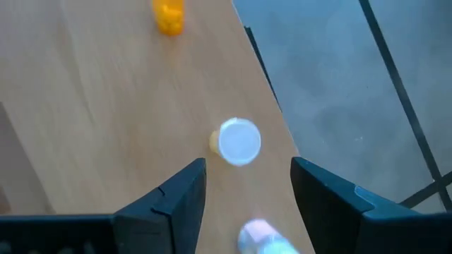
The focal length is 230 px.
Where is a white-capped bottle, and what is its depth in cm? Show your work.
Location: (239, 142)
Opposite edges: (219, 127), (257, 154)
Size in the image = sqrt((257 - 219)**2 + (154 - 127)**2) = 47 px
Physical size ~ 2.8 cm
Depth = focal length * physical size / size in the image = 230 * 2.8 / 47 = 13.7 cm
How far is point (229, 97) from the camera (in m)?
0.20
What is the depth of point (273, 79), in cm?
128.1
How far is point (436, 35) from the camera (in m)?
1.57
